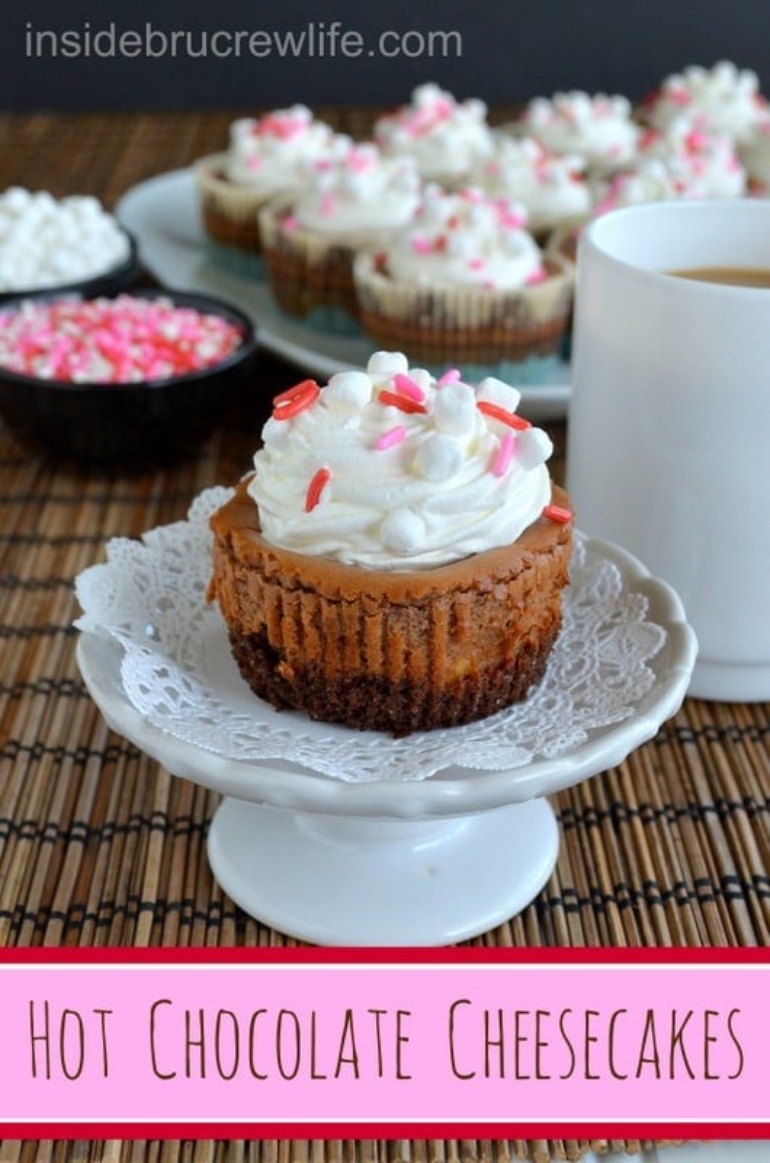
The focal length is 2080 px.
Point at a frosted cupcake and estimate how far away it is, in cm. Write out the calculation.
Position in the image: (395, 550)
Opposite edges: (340, 721), (451, 372)
Span in pixels = sqrt((451 - 340)^2 + (721 - 372)^2) = 366 px
True span: about 6.7 cm
Depth = focal length * true span / span in pixels = 2080 * 6.7 / 366 = 38.1 cm
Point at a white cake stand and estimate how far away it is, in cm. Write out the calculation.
Position in the image: (395, 826)
Opposite edges: (208, 843), (679, 704)
Span in pixels = sqrt((679 - 208)^2 + (843 - 704)^2) = 491 px
True span: about 9.1 cm
Depth = focal length * true span / span in pixels = 2080 * 9.1 / 491 = 38.5 cm
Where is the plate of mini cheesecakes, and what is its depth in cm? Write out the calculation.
Position in the image: (276, 330)
Opposite edges: (119, 217), (560, 417)
Span in pixels = sqrt((560 - 119)^2 + (417 - 217)^2) = 484 px
True span: about 15.9 cm
Depth = focal length * true span / span in pixels = 2080 * 15.9 / 484 = 68.3 cm
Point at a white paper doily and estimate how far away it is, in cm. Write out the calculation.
Position in the image: (254, 731)
Opposite edges: (76, 622), (642, 697)
Span in pixels = sqrt((642 - 76)^2 + (697 - 622)^2) = 571 px
True span: about 10.9 cm
Depth = focal length * true span / span in pixels = 2080 * 10.9 / 571 = 39.7 cm
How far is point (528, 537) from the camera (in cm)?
38.9
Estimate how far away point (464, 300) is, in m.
0.57
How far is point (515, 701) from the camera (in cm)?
39.6
